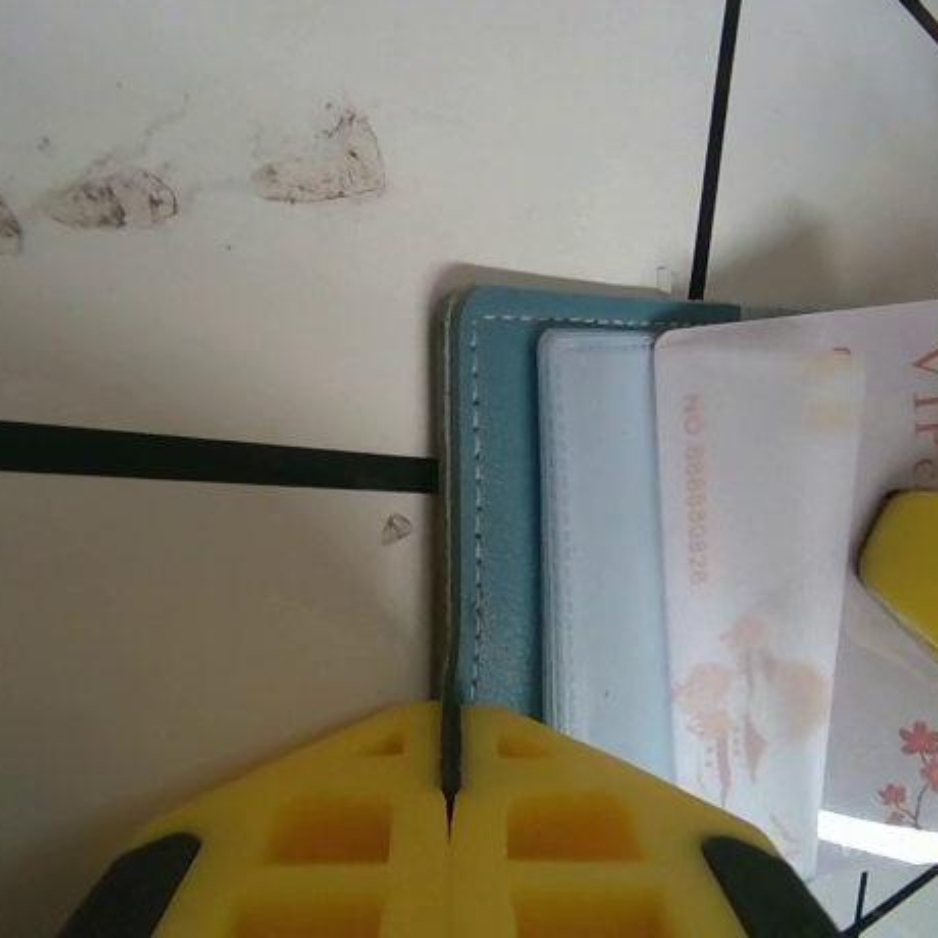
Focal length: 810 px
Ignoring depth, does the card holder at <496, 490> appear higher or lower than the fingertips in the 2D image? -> Higher.
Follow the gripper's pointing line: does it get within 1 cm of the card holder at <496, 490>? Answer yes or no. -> No.
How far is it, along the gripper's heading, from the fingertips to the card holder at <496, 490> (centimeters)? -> 1.4 cm.
